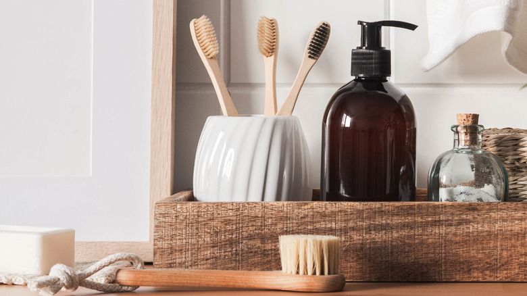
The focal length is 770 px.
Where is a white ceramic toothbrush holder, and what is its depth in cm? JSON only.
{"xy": [253, 160], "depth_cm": 62.1}
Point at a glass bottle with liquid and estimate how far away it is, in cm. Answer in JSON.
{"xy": [467, 168], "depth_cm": 60.9}
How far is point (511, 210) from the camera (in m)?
0.573
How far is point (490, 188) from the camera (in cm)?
60.4
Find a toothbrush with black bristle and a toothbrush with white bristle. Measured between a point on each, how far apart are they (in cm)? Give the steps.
Toothbrush with black bristle: at (306, 65), depth ≈ 69.2 cm
Toothbrush with white bristle: at (211, 61), depth ≈ 68.0 cm
Gap in the image plane ≈ 8.5 cm
Depth gap = 69.2 − 68.0 = 1.2 cm
Distance = √(gap in the image plane² + depth gap²) = √(8.5² + 1.2²) = 8.6 cm
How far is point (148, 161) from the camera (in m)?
0.701
